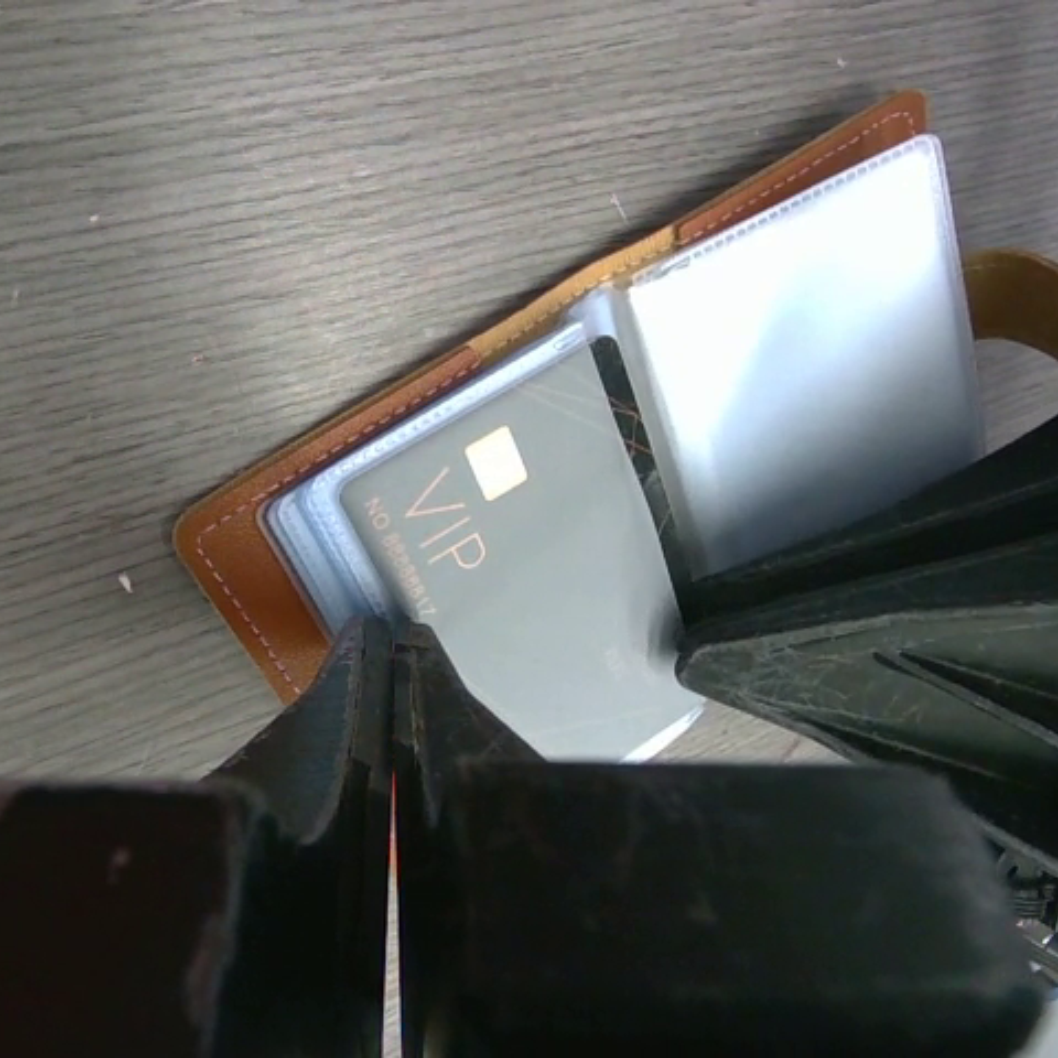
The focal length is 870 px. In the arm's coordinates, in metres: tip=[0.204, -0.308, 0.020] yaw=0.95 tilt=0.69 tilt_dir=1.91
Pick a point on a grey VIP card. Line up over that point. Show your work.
Grey VIP card: at (527, 554)
Spot straight below the gripper: (367, 620)
Error right in the picture ≈ 0.025 m
Error up in the picture ≈ 0.013 m
Picture right, in the arm's axes = (cos(yaw), sin(yaw)) = (cos(0.95), sin(0.95)) = (0.582, 0.813)
Picture up, in the arm's axes = (-sin(yaw), cos(yaw)) = (-0.813, 0.582)
Move = error right × picture right + error up × picture up = 0.025 × (0.582, 0.813) + 0.013 × (-0.813, 0.582) = (0.004, 0.028) m
Goal = tip + move = (0.204, -0.308) + (0.004, 0.028) = (0.208, -0.280) m
Length of the move = √(0.004² + 0.028²) = 0.028 m
Already lined up (within 0.02 m)? 0.028 ≥ 0.02, so no
